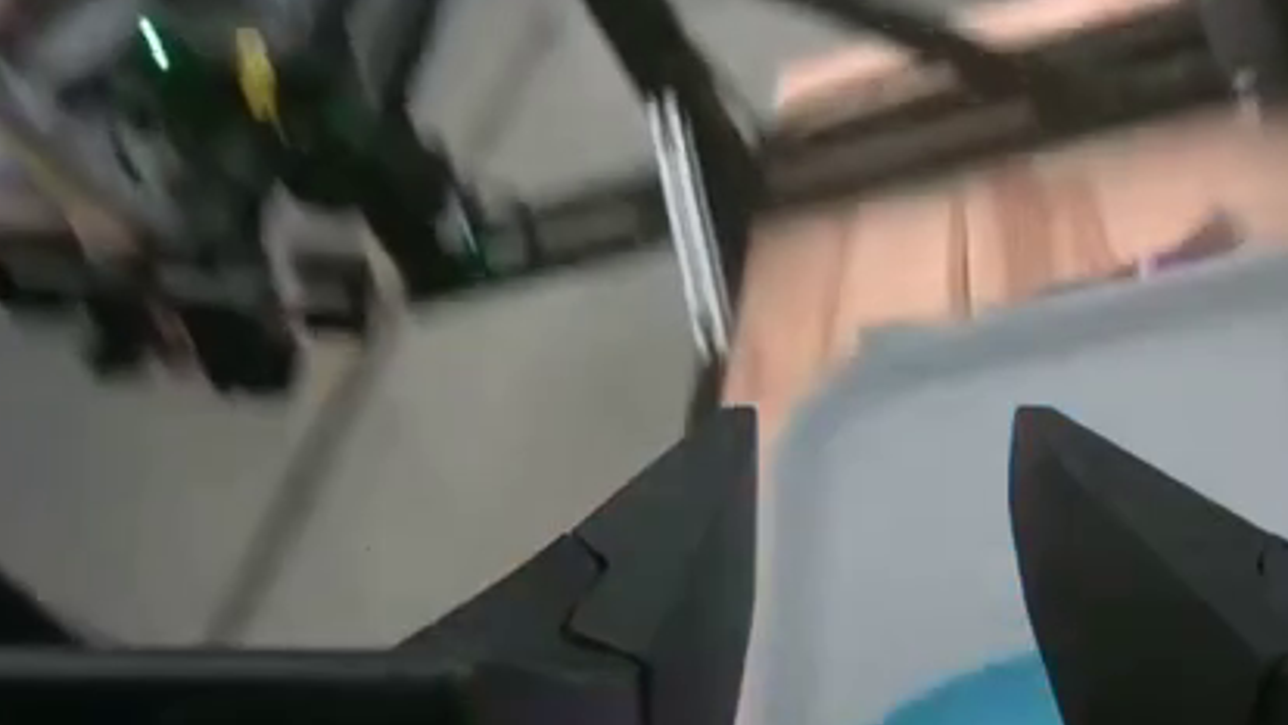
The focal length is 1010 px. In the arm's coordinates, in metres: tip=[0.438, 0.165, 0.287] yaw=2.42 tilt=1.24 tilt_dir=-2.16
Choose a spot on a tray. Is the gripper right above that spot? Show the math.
Tray: pixel (1283, 421)
Going straight down, the gripper lands: below the picture
Gap right in the picture: about 0.099 m
Gap up in the picture: about 0.210 m
Picture right, in the arm's axes = (cos(yaw), sin(yaw)) = (cos(2.42), sin(2.42)) = (-0.751, 0.661)
Picture up, in the arm's axes = (-sin(yaw), cos(yaw)) = (-0.661, -0.751)
Move = gap right * picture right + gap up * picture up = 0.099 * (-0.751, 0.661) + 0.210 * (-0.661, -0.751) = (-0.213, -0.092) m
New position = tip + move = (0.438, 0.165) + (-0.213, -0.092) = (0.225, 0.073) m
Distance to move = sqrt((-0.213)^2 + (-0.092)^2) = 0.232 m
Lined up (within 0.02 m)? 0.232 >= 0.02, so no
